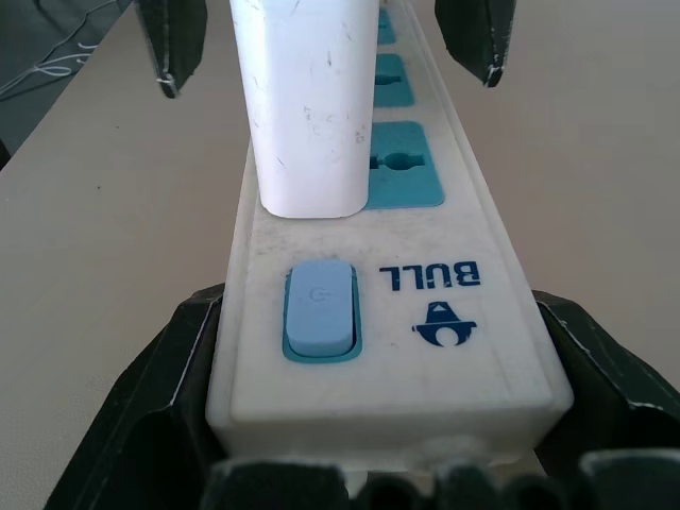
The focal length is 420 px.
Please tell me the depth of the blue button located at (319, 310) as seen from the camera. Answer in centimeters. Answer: 6.9
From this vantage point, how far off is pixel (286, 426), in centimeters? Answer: 6.2
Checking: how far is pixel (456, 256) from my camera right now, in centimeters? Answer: 7.8
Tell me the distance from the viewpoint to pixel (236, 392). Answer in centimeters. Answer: 6.3
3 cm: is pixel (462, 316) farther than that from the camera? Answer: Yep
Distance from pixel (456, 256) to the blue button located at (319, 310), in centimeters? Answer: 2.9
